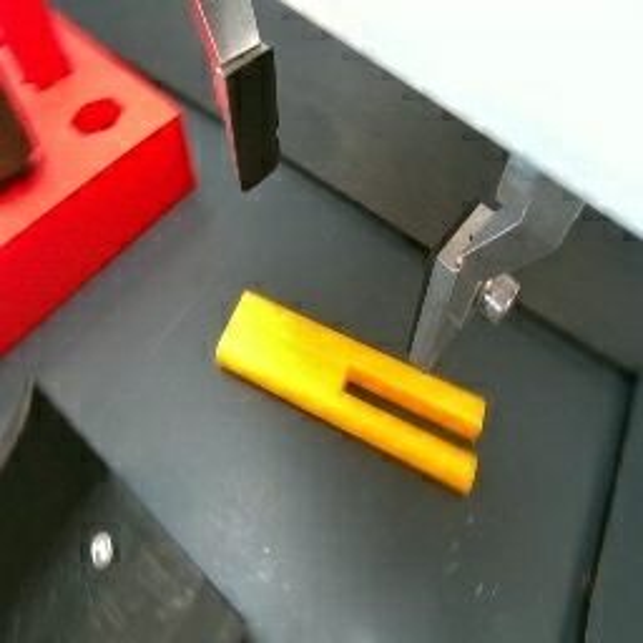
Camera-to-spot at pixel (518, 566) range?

189mm.

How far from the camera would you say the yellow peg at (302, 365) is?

224mm.

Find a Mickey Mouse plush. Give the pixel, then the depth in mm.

Not in frame.

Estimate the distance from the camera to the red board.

265mm.

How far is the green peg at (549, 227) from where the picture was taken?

No green peg in view.

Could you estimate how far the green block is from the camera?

No green block in this image.

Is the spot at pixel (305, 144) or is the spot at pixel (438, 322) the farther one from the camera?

The spot at pixel (305, 144).

